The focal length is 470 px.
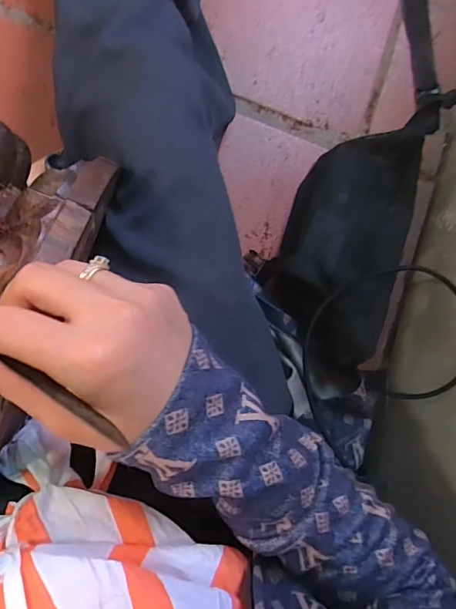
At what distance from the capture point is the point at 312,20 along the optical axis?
0.581 m

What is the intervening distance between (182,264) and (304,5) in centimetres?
42.7

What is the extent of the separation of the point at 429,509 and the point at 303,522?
0.295 metres

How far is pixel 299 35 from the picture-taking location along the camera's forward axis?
0.579 m

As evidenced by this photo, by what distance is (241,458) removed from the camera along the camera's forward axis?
228mm

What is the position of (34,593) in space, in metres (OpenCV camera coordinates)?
(-0.097, 0.144, 0.237)

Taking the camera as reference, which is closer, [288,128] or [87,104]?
[87,104]

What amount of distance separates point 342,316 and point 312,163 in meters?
0.197

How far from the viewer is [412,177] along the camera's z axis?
54.4 cm

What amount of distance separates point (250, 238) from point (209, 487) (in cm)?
38.9

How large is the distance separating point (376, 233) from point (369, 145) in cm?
9.9

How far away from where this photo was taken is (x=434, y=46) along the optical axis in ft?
1.991

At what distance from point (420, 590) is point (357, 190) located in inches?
15.35

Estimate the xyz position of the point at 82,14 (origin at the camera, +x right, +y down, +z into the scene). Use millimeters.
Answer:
(-123, -246, 403)

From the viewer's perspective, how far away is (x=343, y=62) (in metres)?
0.589

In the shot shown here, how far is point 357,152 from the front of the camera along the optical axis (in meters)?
0.534

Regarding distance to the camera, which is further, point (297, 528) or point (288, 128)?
point (288, 128)

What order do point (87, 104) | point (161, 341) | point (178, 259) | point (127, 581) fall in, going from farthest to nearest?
point (87, 104), point (178, 259), point (127, 581), point (161, 341)

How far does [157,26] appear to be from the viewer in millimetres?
392

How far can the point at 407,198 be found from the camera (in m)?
0.548

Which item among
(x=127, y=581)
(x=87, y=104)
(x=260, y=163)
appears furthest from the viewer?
(x=260, y=163)

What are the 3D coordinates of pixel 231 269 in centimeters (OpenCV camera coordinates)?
(0.3, -2.7, 37.2)

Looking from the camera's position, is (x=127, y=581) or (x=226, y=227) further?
(x=226, y=227)
